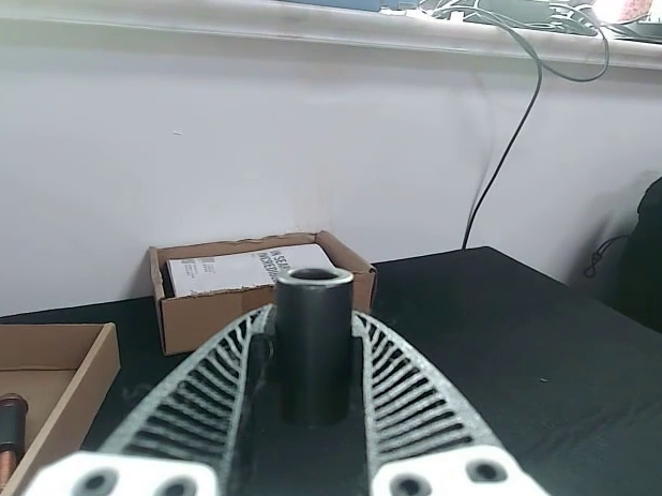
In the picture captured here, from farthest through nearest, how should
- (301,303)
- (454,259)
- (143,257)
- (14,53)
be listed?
(454,259)
(143,257)
(14,53)
(301,303)

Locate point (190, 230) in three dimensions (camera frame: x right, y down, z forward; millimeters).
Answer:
(-142, -17, 488)

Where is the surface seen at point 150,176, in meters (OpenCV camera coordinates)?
(-0.169, -0.067, 0.453)

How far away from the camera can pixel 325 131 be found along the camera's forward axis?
514mm

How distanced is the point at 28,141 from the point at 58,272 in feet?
0.39

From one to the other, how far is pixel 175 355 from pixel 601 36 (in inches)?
24.54

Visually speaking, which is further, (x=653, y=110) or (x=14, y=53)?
(x=653, y=110)

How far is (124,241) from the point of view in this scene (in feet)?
1.52

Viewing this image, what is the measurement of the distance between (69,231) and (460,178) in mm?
445

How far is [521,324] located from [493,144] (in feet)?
0.84

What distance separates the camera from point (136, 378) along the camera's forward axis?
368mm

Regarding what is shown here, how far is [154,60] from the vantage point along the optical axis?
41.8 centimetres

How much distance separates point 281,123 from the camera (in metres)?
0.49

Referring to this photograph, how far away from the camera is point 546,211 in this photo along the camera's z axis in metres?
0.71

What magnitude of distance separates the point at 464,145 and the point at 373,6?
8.26 inches

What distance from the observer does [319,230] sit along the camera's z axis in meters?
0.56

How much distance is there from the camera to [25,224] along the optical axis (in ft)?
1.38

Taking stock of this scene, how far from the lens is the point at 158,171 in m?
0.45

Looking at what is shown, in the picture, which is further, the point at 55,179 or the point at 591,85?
the point at 591,85

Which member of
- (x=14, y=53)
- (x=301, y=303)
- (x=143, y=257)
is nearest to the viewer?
(x=301, y=303)

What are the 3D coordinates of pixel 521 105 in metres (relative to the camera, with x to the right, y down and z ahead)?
(0.240, -0.180, 0.617)

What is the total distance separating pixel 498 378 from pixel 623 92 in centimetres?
52.2
